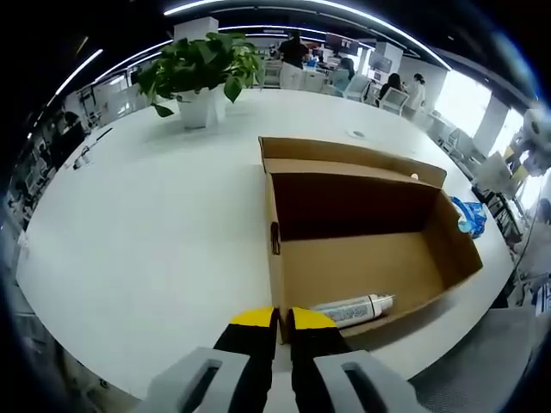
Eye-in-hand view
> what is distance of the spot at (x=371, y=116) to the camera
68.4 cm
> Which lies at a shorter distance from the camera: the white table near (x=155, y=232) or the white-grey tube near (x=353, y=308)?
The white-grey tube
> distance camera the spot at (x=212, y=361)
5.2 cm
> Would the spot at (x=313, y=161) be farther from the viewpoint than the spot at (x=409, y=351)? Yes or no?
Yes
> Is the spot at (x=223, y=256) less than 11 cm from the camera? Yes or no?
No
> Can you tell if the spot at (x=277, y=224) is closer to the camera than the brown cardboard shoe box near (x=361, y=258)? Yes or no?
Yes
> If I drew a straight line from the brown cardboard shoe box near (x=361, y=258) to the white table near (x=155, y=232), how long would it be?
30.2 cm
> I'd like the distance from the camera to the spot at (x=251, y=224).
25.1 cm
